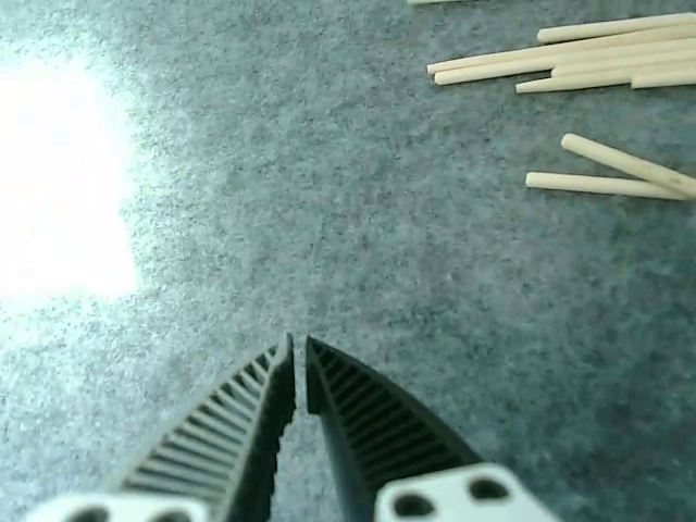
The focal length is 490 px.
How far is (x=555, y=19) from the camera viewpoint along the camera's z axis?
211 millimetres

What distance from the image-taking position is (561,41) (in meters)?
0.20

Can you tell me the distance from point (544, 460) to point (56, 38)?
0.37 m

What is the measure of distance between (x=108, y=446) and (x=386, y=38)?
21.5 cm

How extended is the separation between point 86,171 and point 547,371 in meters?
0.24

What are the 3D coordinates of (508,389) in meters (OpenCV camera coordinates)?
(0.052, 0.041, 0.158)

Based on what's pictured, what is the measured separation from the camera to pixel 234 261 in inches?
8.23

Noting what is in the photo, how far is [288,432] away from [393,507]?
4.27 inches

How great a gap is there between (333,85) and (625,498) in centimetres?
19.7

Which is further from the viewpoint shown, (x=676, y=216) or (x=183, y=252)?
(x=183, y=252)

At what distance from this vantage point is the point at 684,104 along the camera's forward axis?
179 millimetres

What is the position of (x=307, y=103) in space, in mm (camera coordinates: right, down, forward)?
(-18, -75, 233)

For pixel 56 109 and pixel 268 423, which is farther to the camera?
pixel 56 109

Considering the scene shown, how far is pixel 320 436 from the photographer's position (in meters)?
0.17

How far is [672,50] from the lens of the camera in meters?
0.18

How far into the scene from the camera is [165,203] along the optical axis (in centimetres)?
23.4

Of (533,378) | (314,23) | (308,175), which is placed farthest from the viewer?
(314,23)

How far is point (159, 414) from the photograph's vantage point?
19.0 centimetres

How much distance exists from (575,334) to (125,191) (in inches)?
8.29

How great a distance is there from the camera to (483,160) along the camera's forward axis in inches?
7.64

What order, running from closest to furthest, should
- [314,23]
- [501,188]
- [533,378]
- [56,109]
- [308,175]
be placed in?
[533,378], [501,188], [308,175], [314,23], [56,109]

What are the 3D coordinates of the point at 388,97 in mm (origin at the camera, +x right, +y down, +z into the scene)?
(19, -74, 221)

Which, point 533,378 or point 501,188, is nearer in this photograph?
point 533,378
